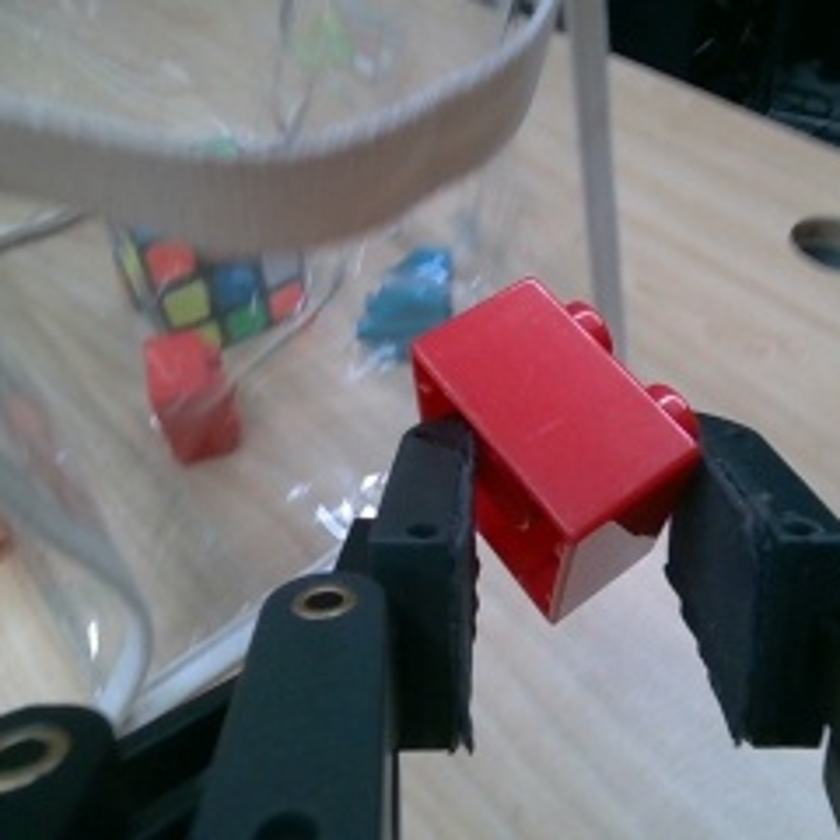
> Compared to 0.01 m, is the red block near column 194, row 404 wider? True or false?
true
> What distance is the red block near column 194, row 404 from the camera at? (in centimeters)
The red block near column 194, row 404 sits about 24.4 cm away.
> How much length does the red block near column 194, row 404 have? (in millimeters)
It's about 43 mm long.
